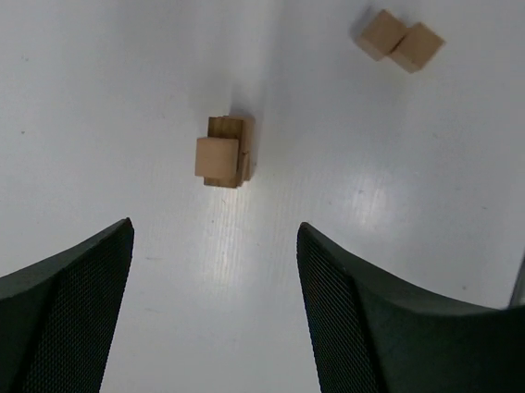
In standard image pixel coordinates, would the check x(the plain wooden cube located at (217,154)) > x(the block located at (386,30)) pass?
no
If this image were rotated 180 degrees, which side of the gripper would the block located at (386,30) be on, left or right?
left
